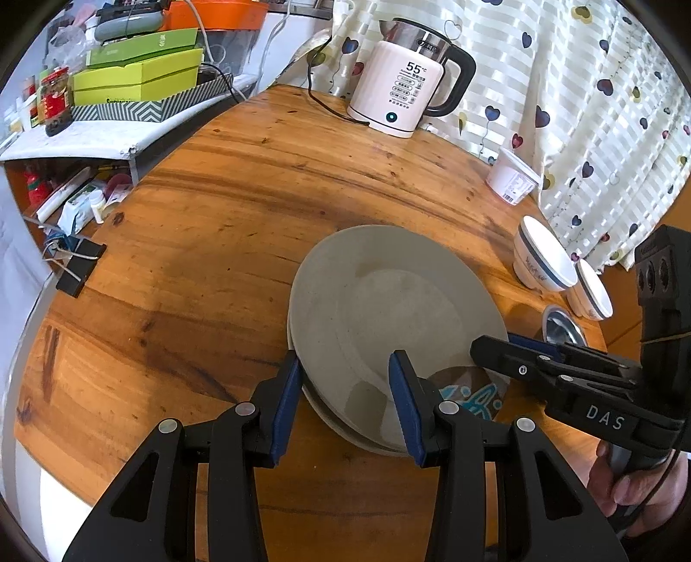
**Question:** How far is the spot at pixel (434,387) from me, looking through this camera (m)? Answer in JSON.
**Answer:** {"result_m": 0.090}

**Question:** If you measured from the camera, would the spot at pixel (236,375) or the round grey-green ceramic plate near (389,303) be closer? Answer in JSON.
**Answer:** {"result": "spot at pixel (236,375)"}

**Question:** Tell me the distance from the viewpoint to the spot at pixel (321,74). Report lengths in m. Answer in JSON.
**Answer:** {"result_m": 0.506}

**Question:** depth from camera for the spot at pixel (318,204)
Report lengths in m. Answer in JSON.
**Answer:** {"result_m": 0.246}

